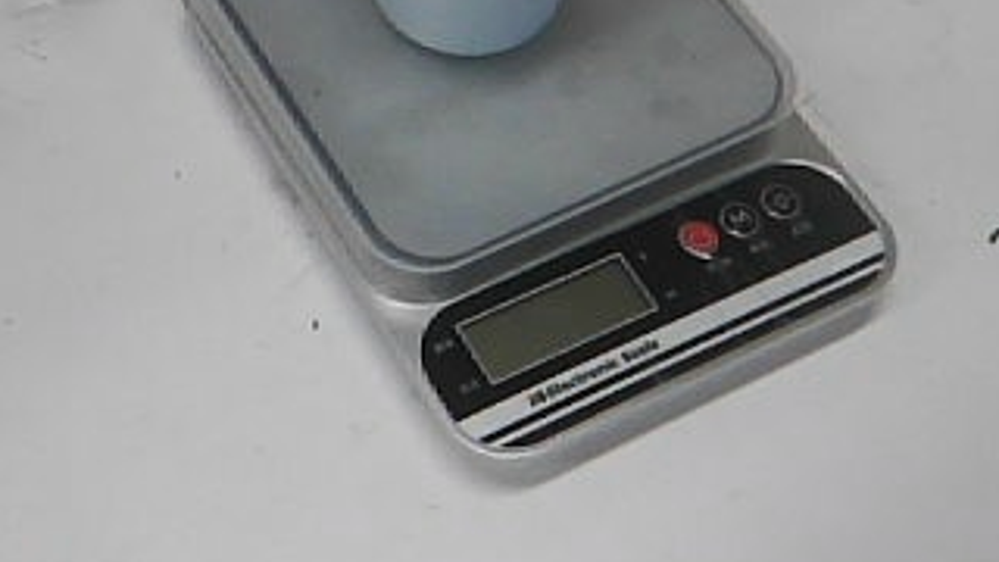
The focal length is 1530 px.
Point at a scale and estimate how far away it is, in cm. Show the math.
Pixel: (591, 226)
Edges: (332, 241), (731, 1)
Apparent span = sqrt((731 - 332)^2 + (241 - 1)^2) = 466 px
Real span: about 14.3 cm
Depth = focal length * real span / apparent span = 1530 * 14.3 / 466 = 47.0 cm
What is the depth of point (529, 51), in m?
0.446
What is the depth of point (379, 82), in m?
0.438
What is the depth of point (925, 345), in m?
0.449
